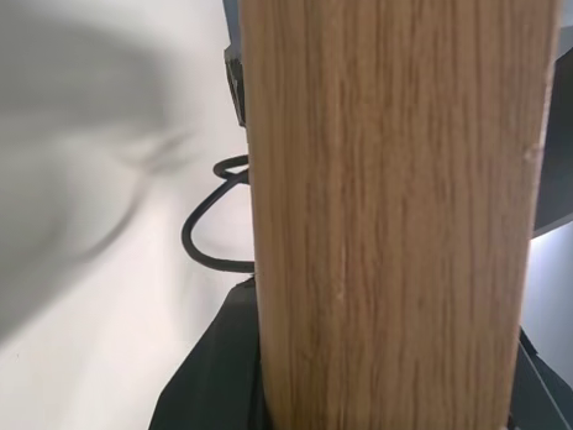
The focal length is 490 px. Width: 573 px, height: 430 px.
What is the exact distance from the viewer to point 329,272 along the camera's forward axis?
0.057 metres

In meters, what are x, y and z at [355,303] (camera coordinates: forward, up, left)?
(0.056, -0.010, -0.008)

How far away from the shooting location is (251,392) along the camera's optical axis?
63 millimetres

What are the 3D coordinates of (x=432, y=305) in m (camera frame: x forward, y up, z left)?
(0.057, -0.011, -0.017)

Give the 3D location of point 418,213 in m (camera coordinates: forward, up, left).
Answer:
(0.057, 0.000, -0.015)

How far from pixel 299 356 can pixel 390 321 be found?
0.039 ft

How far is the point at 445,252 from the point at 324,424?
26mm

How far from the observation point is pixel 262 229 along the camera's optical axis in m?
0.062

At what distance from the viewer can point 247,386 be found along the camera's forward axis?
0.064 meters

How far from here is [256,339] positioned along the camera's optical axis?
0.072 m

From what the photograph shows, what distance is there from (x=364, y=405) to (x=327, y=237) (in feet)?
0.068

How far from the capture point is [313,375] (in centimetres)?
5.7

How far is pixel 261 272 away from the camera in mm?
62

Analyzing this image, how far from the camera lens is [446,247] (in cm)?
5.7

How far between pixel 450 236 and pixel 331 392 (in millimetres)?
23

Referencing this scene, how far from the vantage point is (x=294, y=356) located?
58 mm
